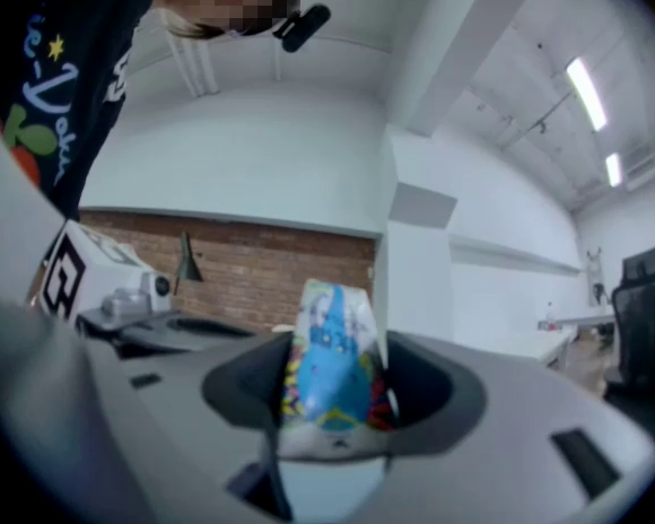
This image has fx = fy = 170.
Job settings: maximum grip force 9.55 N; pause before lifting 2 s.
Camera distance of the spot at pixel 439,113? (in inches) -> approx. 27.9 in
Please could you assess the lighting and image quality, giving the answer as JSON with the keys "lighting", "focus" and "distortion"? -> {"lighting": "bright indoor light, with lit strip lights on the ceiling", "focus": "somewhat soft overall, with blur in the lower left", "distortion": "strong wide-angle curvature with dark corners"}
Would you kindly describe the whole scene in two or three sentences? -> A wide-angle view from a gripper shows a shiny, colourful packet with a large blue area between its dark jaws. Behind it is a white room with a strip of brick wall, a pillar and a high ceiling, with a table and a black chair off to the right. A person in a dark printed top leans in at the upper left, near a white device bearing a black square marker.
Who is nearer to the camera, the point seen at 333,350 or the spot at pixel 291,324? -> the point seen at 333,350
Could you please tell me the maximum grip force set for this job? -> 9.55 N
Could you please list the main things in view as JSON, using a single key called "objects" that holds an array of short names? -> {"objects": ["colourful printed packet", "grey and black gripper jaws", "person in a dark printed top", "white device with a black square marker", "dark lamp-like object", "brick wall section", "white walls and pillar", "ceiling lights", "white table", "black office chair"]}
